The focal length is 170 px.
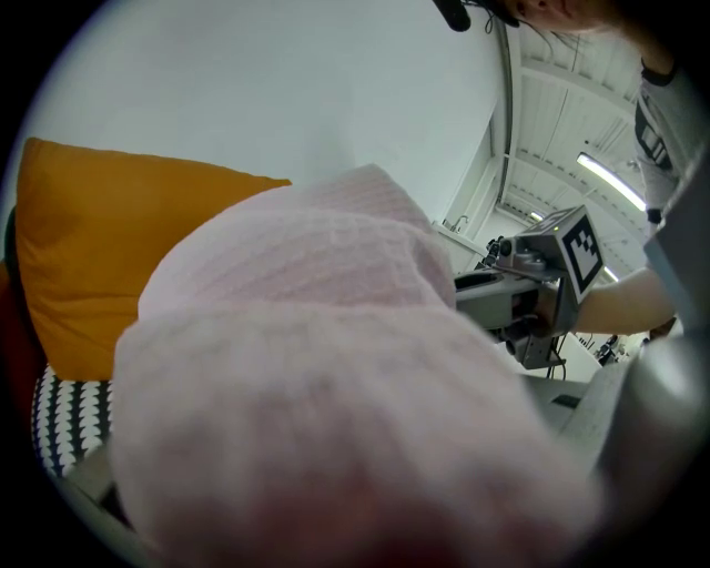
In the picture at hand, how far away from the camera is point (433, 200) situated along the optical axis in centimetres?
93.4

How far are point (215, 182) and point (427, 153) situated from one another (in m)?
0.86

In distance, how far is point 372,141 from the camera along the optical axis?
0.47 m

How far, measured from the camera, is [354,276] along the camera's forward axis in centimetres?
7.8

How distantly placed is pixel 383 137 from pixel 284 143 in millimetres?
352

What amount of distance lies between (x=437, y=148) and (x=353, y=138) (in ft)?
1.74

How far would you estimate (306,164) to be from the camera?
1.332 feet

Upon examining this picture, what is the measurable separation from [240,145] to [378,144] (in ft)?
1.46

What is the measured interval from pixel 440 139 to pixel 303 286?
3.332 feet

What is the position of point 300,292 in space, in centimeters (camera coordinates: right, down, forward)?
(-2.9, 0.5, 7.7)

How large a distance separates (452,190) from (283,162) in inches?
44.27

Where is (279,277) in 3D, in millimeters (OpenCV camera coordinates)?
(-39, -2, 76)

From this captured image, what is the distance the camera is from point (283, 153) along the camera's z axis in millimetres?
348

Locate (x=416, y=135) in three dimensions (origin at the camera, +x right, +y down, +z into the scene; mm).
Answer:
(236, -617, 559)

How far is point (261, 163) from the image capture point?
328mm

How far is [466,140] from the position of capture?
77.3cm

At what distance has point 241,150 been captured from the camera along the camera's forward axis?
0.28 metres

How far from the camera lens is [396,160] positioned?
1.926ft
